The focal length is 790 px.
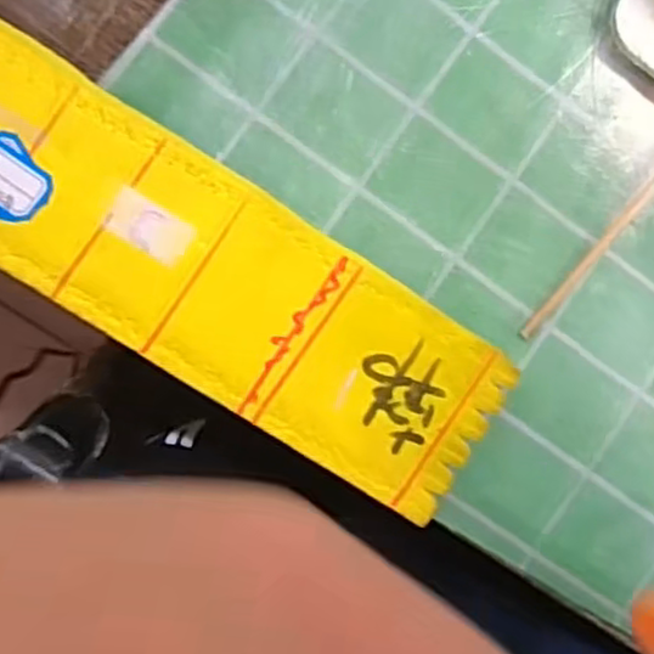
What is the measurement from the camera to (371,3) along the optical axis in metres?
0.29

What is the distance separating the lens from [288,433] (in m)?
0.30

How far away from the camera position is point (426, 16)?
289mm

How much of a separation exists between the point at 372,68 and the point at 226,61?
55mm

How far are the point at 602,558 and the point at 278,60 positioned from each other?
9.42 inches

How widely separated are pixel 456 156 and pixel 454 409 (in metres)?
0.10

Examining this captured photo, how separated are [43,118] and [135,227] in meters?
0.05

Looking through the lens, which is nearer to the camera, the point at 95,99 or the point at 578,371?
the point at 95,99

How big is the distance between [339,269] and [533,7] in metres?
0.13

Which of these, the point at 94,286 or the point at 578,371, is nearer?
the point at 94,286

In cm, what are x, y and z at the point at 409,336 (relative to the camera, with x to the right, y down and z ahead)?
(3.1, 0.2, 29.0)

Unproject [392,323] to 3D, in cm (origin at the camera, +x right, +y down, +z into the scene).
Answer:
(2.4, -0.2, 28.9)

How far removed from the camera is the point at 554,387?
1.049 feet

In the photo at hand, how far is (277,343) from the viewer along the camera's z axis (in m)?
0.29

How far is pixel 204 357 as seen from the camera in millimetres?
289

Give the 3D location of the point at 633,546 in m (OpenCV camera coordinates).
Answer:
(0.128, 0.089, 0.333)

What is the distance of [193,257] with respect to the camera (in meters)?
0.28

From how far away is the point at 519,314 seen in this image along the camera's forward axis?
0.31 meters

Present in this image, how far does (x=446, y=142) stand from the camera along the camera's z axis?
29.9 cm

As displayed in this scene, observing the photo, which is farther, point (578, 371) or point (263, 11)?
point (578, 371)
